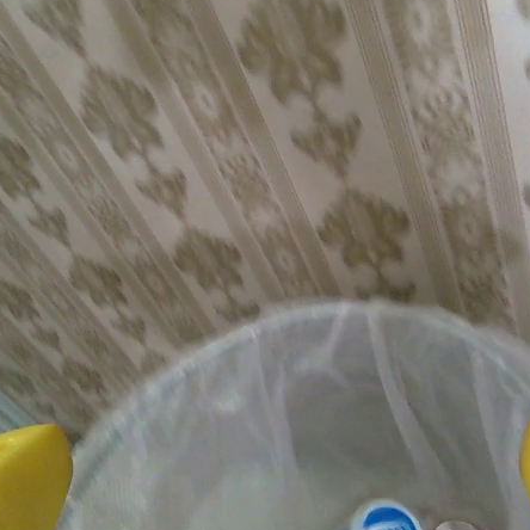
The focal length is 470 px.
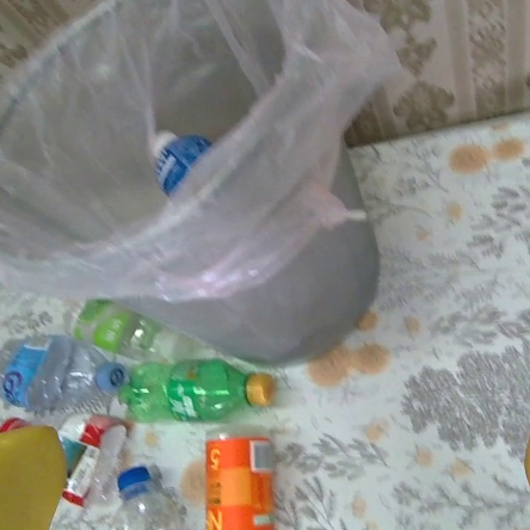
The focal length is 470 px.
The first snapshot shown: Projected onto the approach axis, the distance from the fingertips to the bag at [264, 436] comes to 18.5 cm.
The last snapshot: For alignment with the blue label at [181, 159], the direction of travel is left.
